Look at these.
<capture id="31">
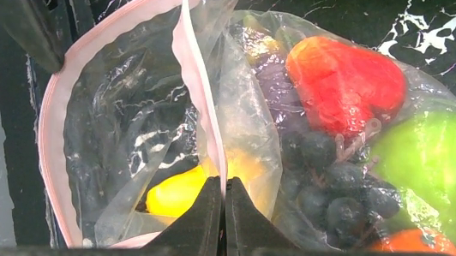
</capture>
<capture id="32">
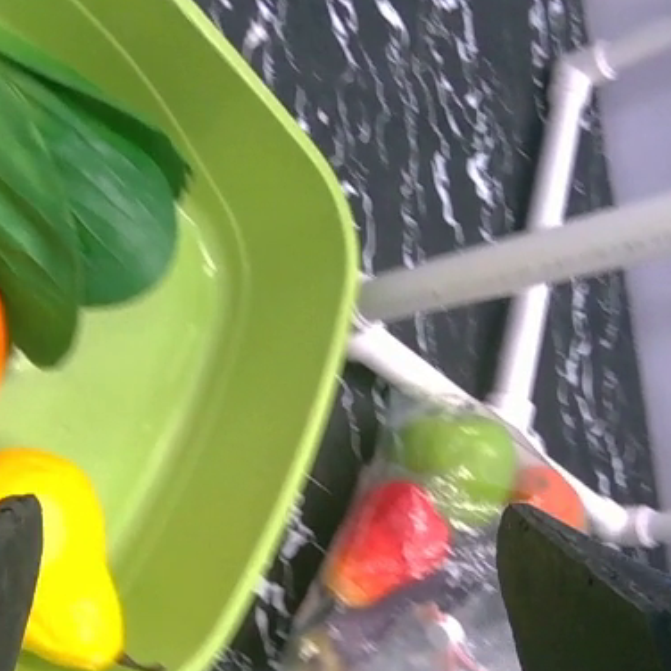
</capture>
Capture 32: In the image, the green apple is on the right.
